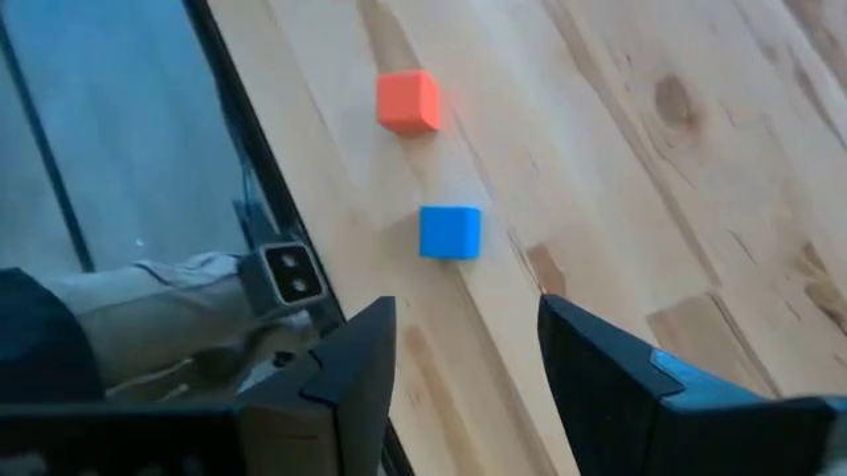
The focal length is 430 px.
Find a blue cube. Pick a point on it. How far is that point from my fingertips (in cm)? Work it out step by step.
Where the fingertips would meet: pixel (472, 313), depth ~ 10.9 cm
Blue cube: pixel (451, 224), depth ~ 25.3 cm
Ahead = object depth - fingertip depth = 25.3 - 10.9 = 14.4 cm
Right of the fingertips ~ 0.2 cm
Down from the fingertips ~ -2.8 cm
Distance = sqrt(ahead**2 + right**2 + down**2) = sqrt(14.4**2 + 0.2**2 + (-2.8)**2) = 14.7 cm
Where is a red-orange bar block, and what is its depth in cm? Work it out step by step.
Position in the image: (406, 87)
Edge pixels: (377, 102), (438, 102)
Size in pixels = 438 - 377 = 61 px
True size ~ 3.9 cm
Depth = focal length * true size / size in pixels = 430 * 3.9 / 61 = 27.5 cm
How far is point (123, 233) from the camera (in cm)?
133.5
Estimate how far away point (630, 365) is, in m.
0.068
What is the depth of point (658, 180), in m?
0.240
